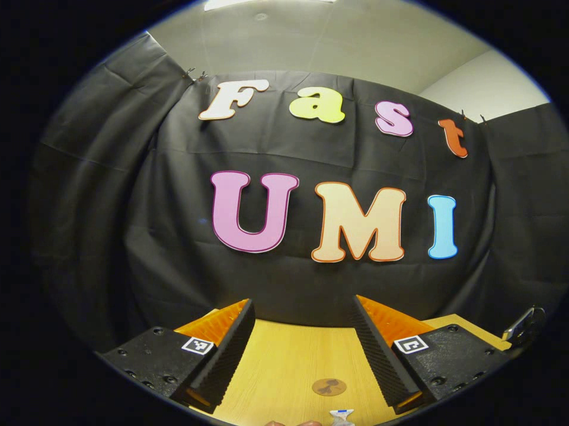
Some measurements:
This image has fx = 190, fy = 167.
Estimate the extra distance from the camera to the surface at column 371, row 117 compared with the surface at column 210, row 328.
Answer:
58.3 centimetres.
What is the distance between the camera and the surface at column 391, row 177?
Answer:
61.0 centimetres.
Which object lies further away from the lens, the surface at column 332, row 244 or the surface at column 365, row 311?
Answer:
The surface at column 332, row 244.
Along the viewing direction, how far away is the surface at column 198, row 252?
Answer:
62.4 centimetres.
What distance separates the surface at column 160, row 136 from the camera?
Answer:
64.4 centimetres.
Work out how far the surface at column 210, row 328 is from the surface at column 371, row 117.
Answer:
91.1 centimetres.
